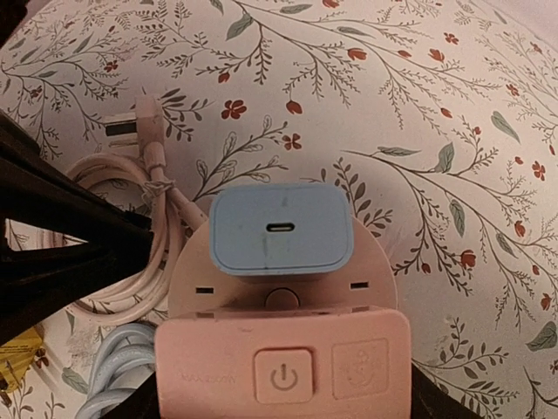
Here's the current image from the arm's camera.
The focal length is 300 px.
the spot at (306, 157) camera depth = 173mm
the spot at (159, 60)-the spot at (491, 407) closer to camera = the spot at (491, 407)
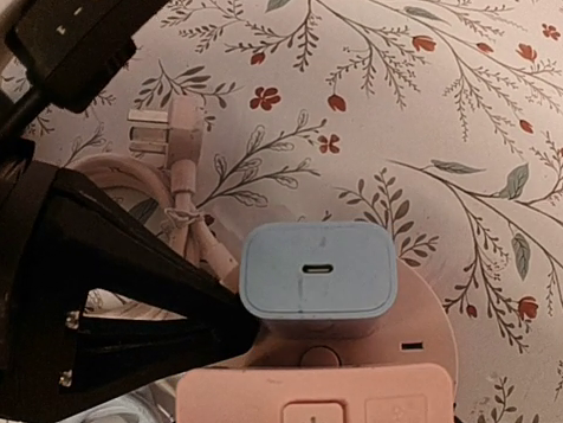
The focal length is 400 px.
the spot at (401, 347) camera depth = 132mm
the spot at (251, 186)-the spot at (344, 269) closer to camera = the spot at (344, 269)
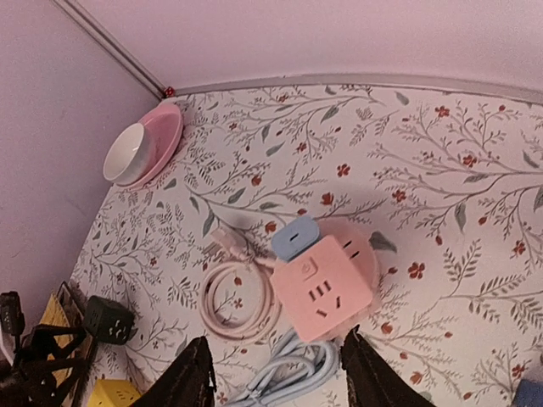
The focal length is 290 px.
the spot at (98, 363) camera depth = 377mm
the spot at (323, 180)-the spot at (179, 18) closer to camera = the spot at (323, 180)
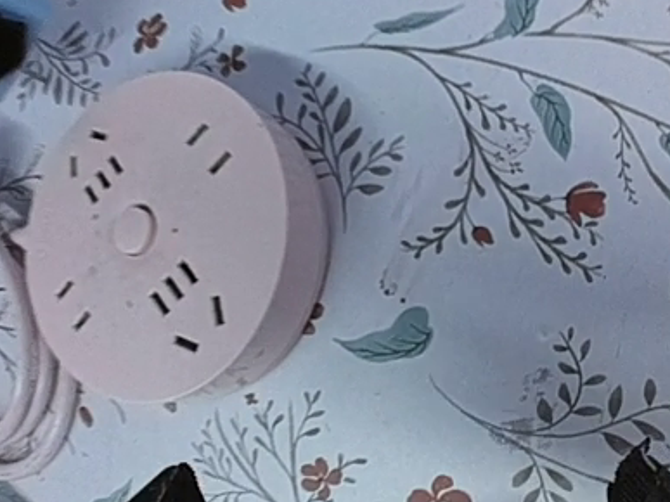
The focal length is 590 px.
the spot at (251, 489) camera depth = 175mm
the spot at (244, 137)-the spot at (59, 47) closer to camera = the spot at (244, 137)
